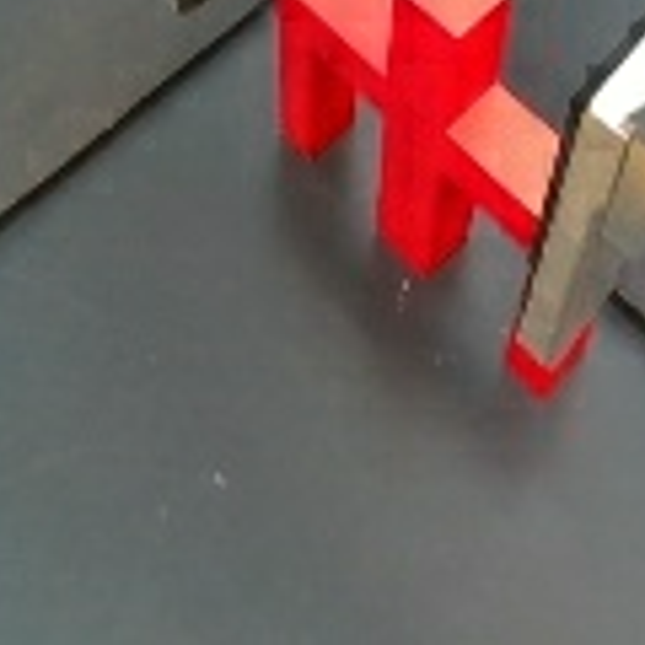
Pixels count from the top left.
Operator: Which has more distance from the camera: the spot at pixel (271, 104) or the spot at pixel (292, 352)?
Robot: spot at pixel (271, 104)
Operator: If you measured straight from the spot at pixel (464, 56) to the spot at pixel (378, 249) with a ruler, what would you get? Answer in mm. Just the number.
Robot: 94
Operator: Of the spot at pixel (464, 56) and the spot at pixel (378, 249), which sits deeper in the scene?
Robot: spot at pixel (378, 249)
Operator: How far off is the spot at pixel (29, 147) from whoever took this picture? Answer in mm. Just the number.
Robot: 372
